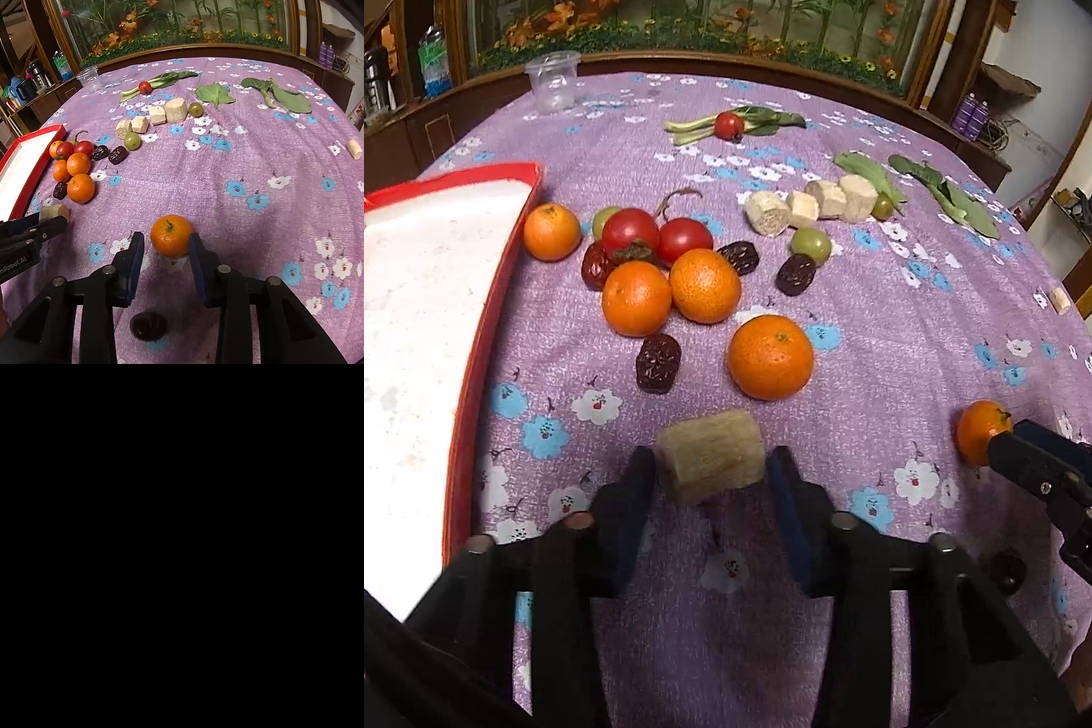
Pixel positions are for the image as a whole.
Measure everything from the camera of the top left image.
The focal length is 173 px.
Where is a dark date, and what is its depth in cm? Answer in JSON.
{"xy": [148, 322], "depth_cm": 9.8}
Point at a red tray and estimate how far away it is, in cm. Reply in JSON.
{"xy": [29, 179], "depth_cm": 22.1}
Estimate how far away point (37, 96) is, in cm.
110.4
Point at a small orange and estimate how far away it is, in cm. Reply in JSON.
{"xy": [171, 235], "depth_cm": 12.7}
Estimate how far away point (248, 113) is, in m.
0.24
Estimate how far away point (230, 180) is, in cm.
17.6
